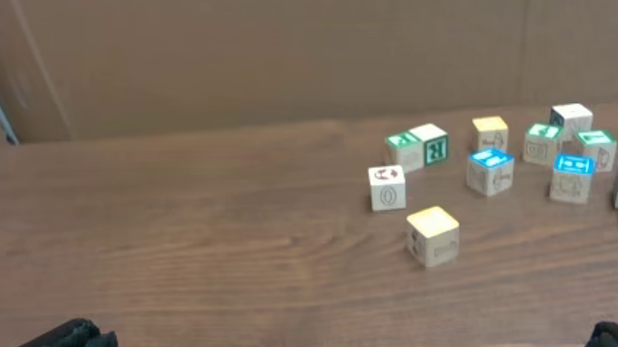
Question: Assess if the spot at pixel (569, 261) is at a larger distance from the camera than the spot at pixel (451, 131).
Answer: No

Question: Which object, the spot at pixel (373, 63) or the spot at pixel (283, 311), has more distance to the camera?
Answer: spot at pixel (373, 63)

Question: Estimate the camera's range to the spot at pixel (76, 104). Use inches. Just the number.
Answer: 27.7

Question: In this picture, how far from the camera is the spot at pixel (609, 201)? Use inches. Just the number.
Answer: 15.0

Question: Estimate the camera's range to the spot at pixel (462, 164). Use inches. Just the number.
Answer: 18.5

